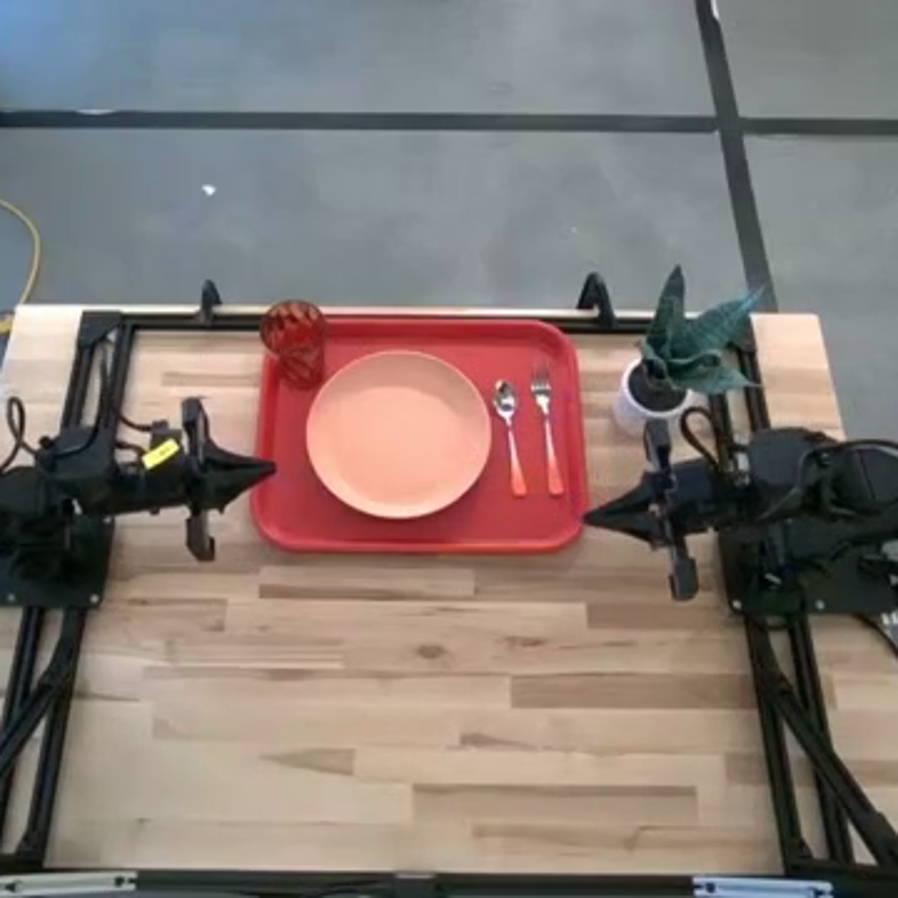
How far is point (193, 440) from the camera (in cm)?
88.3
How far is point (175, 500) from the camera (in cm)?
86.0
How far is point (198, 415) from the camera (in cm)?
88.2
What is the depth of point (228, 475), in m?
0.867
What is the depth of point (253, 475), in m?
0.872
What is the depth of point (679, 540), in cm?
77.3
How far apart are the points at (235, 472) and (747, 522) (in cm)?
52.9
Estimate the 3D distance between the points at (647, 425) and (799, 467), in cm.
15.5
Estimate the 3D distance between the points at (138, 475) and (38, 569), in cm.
20.6
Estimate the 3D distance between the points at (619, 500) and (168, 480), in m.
0.463
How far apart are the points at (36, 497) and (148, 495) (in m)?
0.115
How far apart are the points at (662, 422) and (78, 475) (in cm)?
58.1
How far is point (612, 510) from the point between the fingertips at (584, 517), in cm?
2.9
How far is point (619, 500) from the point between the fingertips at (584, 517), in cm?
4.0
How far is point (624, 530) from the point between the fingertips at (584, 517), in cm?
4.2
